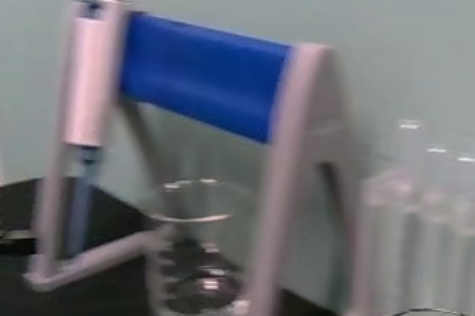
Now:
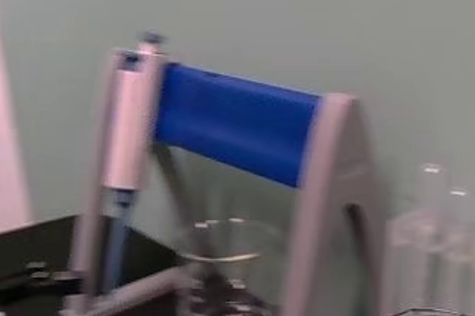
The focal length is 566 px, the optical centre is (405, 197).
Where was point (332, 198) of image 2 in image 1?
[304, 154]
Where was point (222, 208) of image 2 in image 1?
[195, 168]
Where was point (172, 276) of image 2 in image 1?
[142, 240]
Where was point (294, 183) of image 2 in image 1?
[263, 139]
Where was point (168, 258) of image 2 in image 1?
[136, 220]
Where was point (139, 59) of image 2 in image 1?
[101, 6]
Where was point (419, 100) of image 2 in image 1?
[399, 54]
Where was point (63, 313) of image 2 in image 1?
[28, 276]
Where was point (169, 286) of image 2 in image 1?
[139, 250]
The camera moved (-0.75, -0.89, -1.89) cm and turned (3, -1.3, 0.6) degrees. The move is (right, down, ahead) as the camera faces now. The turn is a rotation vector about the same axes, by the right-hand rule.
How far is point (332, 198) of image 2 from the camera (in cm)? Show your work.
In image 1: (304, 154)
Lens distortion: small
With the camera's turn undone = (304, 154) rotated by (-3, 1.3, -0.6) degrees = (317, 185)
Disparity in x = 317 − 332 = -15 px
Pixels from centre = 317 − 405 = -88 px
Depth = (focal length × move right − pixels from centre × move ahead) / disparity = (566 × (-0.75) − (-88) × (-1.89)) / (-15) = (-424.5 − 166.32) / (-15) = -590.82 / (-15) = 39.4 cm
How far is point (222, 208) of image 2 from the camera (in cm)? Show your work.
In image 1: (195, 168)
Lens distortion: small
With the camera's turn undone = (195, 168) rotated by (-3, 1.3, -0.6) degrees = (210, 200)
Disparity in x = 210 − 222 = -12 px
Pixels from centre = 210 − 405 = -195 px
Depth = (focal length × move right − pixels from centre × move ahead) / disparity = (566 × (-0.75) − (-195) × (-1.89)) / (-12) = (-424.5 − 368.55) / (-12) = -793.05 / (-12) = 66.1 cm
